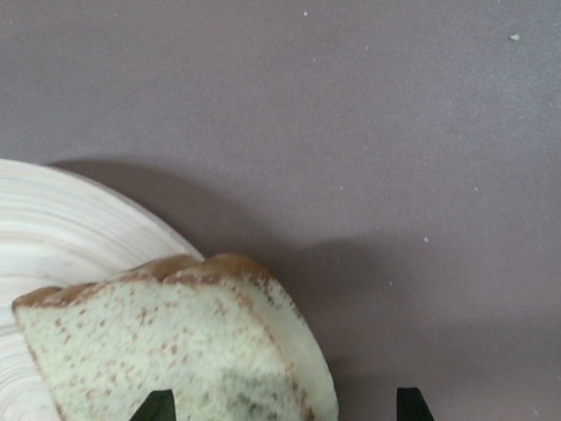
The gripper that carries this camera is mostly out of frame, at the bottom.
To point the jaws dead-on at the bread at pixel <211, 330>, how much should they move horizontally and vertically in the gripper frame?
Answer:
0.028 m left; 0.023 m up
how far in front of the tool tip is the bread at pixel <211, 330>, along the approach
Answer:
0.011 m
